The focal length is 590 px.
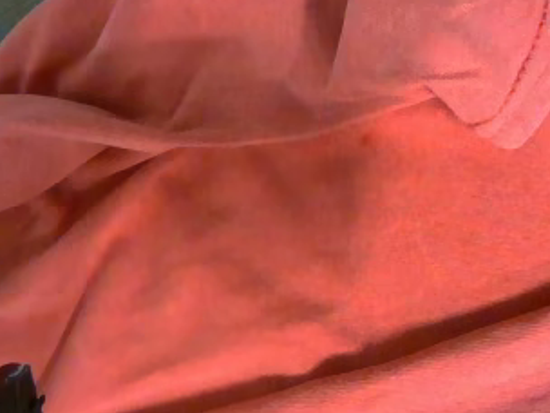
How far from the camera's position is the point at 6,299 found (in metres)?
0.245

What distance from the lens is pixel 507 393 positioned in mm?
174

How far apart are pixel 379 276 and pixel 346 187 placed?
0.098ft

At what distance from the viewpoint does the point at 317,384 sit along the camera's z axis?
0.647ft

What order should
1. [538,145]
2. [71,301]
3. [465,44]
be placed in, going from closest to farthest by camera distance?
1. [465,44]
2. [538,145]
3. [71,301]

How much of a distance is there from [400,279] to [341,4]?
8.6cm

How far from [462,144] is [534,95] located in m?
0.027

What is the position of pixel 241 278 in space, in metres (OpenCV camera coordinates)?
(-0.011, 0.024, 0.205)

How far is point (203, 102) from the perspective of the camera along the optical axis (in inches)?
7.66

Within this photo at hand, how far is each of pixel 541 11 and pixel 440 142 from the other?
47mm

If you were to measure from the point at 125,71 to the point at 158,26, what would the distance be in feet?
0.066

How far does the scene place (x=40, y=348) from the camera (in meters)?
0.243

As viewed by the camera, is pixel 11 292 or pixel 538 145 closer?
pixel 538 145

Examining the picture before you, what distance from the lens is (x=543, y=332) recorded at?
0.167 m

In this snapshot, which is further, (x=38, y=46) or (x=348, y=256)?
(x=38, y=46)

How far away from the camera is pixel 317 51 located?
177 millimetres

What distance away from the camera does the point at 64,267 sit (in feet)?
0.760

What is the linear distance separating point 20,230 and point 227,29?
115mm

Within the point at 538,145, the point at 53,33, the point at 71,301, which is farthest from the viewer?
the point at 71,301

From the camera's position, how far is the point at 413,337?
18.4 cm

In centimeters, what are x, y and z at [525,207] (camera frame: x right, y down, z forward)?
(7.3, 0.0, 16.7)

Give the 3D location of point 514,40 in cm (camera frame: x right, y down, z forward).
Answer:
(6.1, -4.2, 14.2)

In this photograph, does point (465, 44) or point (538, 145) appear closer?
point (465, 44)
